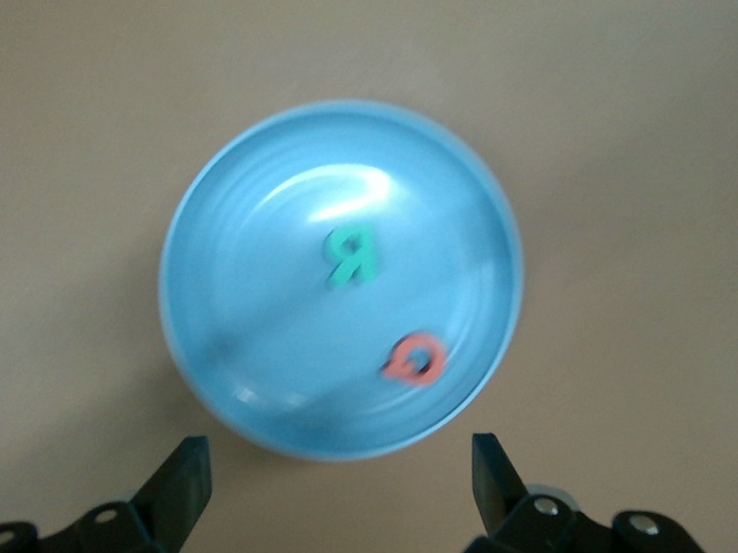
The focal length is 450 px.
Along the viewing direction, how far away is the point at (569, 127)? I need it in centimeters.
approximately 27.3 cm
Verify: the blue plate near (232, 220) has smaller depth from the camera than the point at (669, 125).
yes
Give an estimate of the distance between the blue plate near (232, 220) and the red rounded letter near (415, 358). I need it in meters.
approximately 0.135 m
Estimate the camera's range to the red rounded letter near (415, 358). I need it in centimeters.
approximately 27.4 cm
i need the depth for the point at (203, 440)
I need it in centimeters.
approximately 14.5 cm
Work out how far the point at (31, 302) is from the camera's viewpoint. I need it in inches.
approximately 9.6 in
